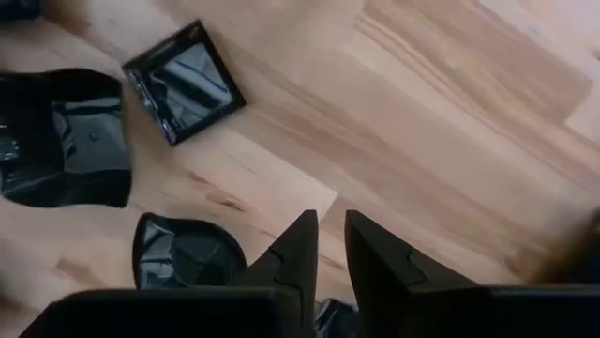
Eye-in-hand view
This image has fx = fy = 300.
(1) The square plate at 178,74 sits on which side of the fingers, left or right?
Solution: left
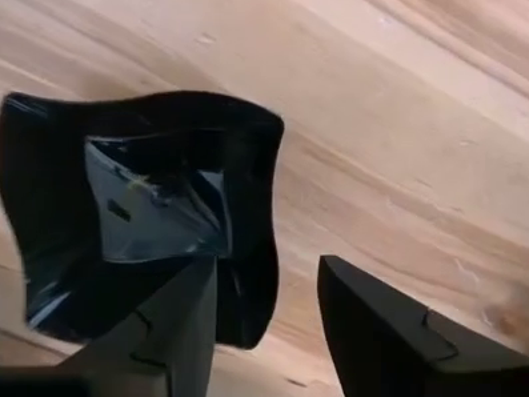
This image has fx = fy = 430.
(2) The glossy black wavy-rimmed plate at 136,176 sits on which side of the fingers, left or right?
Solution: left
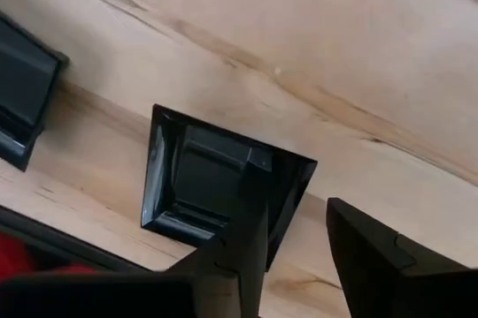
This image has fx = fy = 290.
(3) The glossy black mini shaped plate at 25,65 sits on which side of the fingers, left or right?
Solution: left
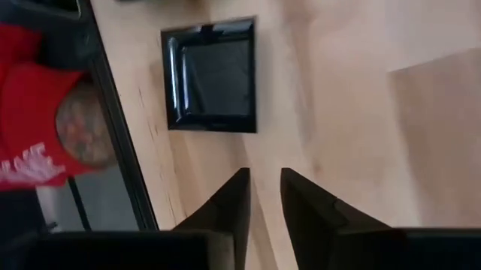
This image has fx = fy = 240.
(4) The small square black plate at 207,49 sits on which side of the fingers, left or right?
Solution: left
